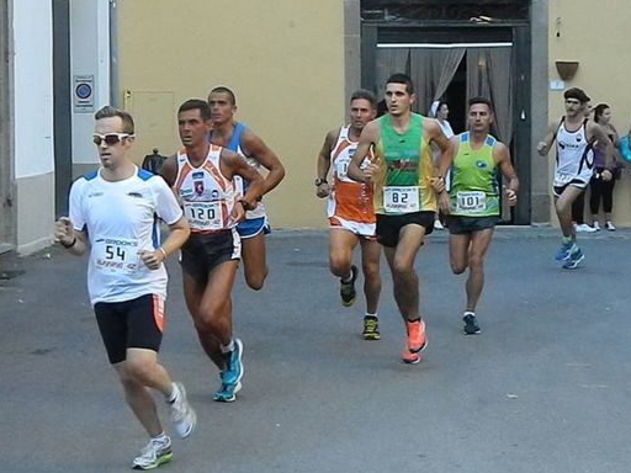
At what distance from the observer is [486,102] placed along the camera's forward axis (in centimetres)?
1091

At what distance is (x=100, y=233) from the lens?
21.9 ft

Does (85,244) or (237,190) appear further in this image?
(237,190)

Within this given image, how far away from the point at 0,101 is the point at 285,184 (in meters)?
5.27

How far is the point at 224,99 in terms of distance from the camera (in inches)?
353

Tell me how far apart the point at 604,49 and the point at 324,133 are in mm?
4039

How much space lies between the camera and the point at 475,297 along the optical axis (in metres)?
10.8

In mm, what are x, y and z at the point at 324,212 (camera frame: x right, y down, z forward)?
(129, -336, 19373)

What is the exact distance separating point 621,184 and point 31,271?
29.6 feet

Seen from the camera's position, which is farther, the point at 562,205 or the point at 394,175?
the point at 562,205

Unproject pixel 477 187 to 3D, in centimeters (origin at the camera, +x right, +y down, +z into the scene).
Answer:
(126, -38, 1079)

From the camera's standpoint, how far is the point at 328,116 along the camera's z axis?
62.6 ft

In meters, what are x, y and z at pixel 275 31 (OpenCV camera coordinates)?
(-0.55, -2.80, 18.88)

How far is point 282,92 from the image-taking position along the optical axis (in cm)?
1897

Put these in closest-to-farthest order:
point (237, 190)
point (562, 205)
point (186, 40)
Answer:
point (237, 190) < point (562, 205) < point (186, 40)

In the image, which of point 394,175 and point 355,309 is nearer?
point 394,175

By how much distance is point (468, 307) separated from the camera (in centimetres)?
1078

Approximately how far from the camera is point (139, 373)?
21.2 feet

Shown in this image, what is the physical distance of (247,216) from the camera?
9312 mm

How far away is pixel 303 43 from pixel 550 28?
3416 millimetres

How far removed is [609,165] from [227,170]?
11526 mm

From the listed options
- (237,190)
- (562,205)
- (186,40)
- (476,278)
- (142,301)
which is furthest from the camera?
(186,40)

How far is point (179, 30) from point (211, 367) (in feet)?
33.7
